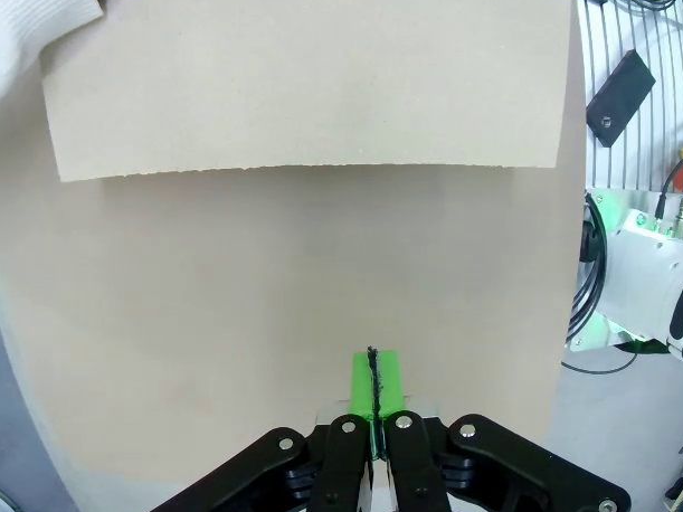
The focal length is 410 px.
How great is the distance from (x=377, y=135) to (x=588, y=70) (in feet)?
1.436

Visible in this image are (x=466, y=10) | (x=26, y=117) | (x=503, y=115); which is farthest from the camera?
(x=26, y=117)

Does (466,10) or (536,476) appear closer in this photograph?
(536,476)

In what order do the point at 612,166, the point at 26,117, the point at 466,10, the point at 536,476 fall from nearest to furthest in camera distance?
1. the point at 536,476
2. the point at 466,10
3. the point at 26,117
4. the point at 612,166

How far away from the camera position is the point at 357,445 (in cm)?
9.8

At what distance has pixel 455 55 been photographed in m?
0.182

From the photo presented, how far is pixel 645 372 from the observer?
3.370 ft

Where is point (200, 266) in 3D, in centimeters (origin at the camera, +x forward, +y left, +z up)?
(33.0, 12.0, -0.9)

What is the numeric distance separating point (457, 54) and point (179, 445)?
436 mm

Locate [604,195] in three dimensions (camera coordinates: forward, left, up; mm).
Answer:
(467, -358, 84)

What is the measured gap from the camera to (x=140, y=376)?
358 millimetres

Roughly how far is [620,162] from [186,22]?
0.555 meters

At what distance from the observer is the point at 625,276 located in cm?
42.5

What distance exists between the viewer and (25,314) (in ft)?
1.102

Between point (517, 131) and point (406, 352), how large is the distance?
22.8 cm

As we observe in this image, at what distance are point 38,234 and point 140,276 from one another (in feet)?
0.399

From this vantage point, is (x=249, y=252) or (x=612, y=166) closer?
(x=249, y=252)

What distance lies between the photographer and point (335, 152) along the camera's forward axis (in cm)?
20.1

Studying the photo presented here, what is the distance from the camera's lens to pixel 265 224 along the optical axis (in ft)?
1.061

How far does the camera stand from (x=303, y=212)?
1.058 ft

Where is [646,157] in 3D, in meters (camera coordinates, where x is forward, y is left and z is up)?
(0.462, -0.448, 0.146)

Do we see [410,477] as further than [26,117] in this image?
No

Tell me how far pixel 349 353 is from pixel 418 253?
0.360 ft
